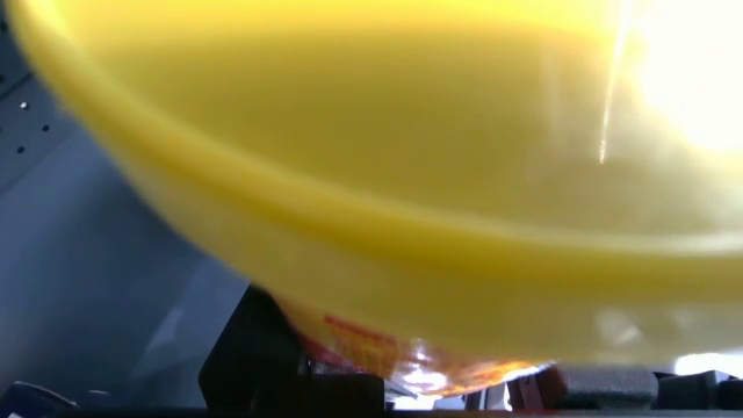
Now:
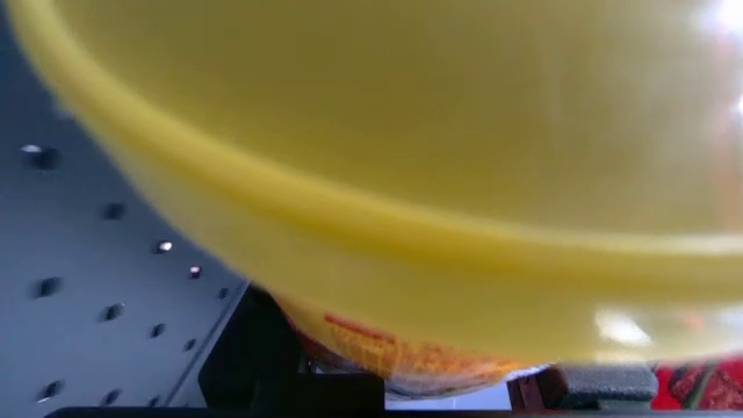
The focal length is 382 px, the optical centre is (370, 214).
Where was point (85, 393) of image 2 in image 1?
out of view
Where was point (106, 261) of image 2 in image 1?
out of view
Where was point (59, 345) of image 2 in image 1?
out of view
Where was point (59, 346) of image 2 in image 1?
out of view
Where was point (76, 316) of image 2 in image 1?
out of view
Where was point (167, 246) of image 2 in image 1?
out of view
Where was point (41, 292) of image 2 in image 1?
out of view
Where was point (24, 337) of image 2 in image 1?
out of view
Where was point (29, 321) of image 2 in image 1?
out of view
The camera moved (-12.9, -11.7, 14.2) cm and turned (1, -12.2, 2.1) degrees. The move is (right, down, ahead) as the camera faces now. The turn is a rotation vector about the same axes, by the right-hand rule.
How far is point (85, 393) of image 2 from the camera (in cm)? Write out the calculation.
Same point in image 1: out of view, so can't triangulate
Depth: about 11.5 cm
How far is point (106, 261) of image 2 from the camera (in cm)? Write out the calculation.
Same point in image 1: out of view, so can't triangulate
Depth: about 10.9 cm
